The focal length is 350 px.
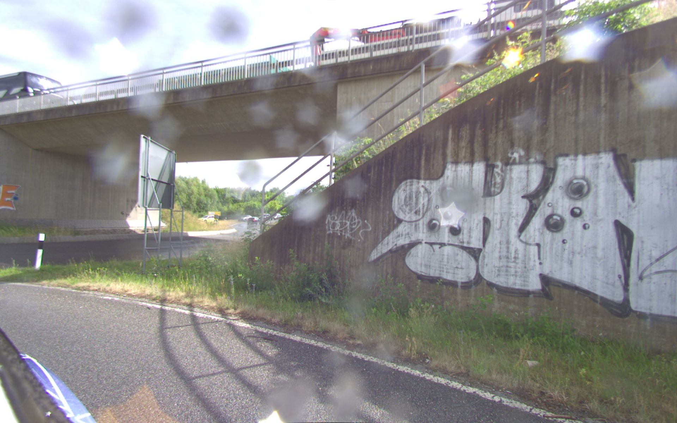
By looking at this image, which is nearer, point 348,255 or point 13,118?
point 348,255

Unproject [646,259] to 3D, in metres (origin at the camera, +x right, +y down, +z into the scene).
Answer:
(3.58, 0.55, 4.03)

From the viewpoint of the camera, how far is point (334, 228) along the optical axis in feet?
22.8

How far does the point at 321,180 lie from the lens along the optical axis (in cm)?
856

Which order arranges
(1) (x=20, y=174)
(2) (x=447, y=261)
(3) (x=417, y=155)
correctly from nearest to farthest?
(2) (x=447, y=261)
(3) (x=417, y=155)
(1) (x=20, y=174)

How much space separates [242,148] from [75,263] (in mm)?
10819

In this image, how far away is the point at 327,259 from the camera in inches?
272

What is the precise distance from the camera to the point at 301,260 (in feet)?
23.7

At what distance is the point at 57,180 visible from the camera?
75.3 ft

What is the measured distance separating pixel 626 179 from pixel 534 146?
3.66ft

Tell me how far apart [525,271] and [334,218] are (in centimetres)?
340

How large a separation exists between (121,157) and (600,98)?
27.0m

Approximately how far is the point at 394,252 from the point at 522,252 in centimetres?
201

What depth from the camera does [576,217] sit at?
454 cm

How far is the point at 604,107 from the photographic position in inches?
173

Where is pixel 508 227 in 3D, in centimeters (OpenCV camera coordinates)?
(252, 25, 505)

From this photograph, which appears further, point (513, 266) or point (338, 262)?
point (338, 262)

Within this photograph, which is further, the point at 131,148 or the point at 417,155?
the point at 131,148

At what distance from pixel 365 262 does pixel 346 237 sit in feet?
2.03

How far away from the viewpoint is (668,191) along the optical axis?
397 cm

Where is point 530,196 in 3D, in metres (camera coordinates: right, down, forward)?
(2.75, -0.19, 4.90)

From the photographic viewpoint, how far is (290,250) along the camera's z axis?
747 centimetres

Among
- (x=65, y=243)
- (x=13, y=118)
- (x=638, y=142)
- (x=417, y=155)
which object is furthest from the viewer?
(x=13, y=118)
